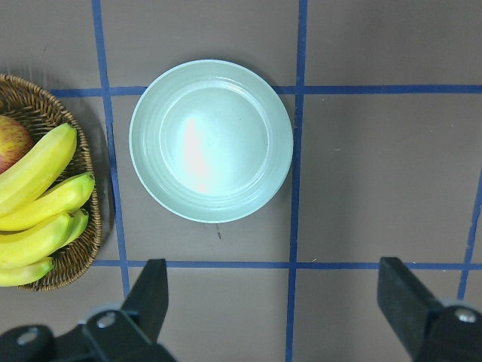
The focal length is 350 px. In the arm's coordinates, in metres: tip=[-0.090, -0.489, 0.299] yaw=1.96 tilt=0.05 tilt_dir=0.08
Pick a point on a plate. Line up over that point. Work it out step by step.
Plate: pixel (212, 133)
Where the gripper would land: (264, 153)
Offset right in the image ≈ -0.065 m
Offset up in the image ≈ 0.024 m
Image right, in the arm's axes = (cos(yaw), sin(yaw)) = (cos(1.96), sin(1.96)) = (-0.379, 0.925)
Image up, in the arm's axes = (-sin(yaw), cos(yaw)) = (-0.925, -0.379)
Move = offset right × image right + offset up × image up = -0.065 × (-0.379, 0.925) + 0.024 × (-0.925, -0.379) = (0.002, -0.069) m
New position = tip + move = (-0.090, -0.489) + (0.002, -0.069) = (-0.088, -0.558) m
Length of the move = √(0.002² + (-0.069)²) = 0.069 m
Lined up already (within 0.02 m)? 0.069 ≥ 0.02, so no
